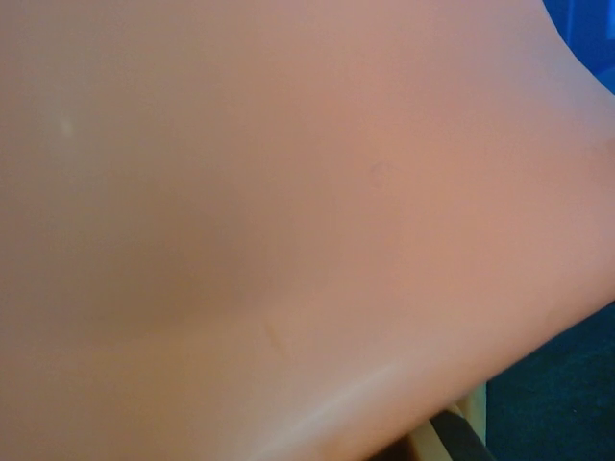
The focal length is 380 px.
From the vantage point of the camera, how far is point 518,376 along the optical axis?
0.098 meters

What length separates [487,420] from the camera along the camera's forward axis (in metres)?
0.100

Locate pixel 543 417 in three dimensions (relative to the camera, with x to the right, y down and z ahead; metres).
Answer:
(0.061, 0.048, 0.094)

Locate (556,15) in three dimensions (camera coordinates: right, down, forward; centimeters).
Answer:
(18.8, -15.8, 27.5)

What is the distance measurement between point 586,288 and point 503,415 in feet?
0.135

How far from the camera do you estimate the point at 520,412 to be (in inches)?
3.79

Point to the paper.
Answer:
(288,192)

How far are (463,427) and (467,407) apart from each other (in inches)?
1.95

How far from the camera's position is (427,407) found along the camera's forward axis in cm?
6.1

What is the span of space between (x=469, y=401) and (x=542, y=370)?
2.0cm

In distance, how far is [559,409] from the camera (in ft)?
0.304

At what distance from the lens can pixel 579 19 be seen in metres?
0.265

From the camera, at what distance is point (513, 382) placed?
3.89 inches

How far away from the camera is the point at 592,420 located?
0.090 meters
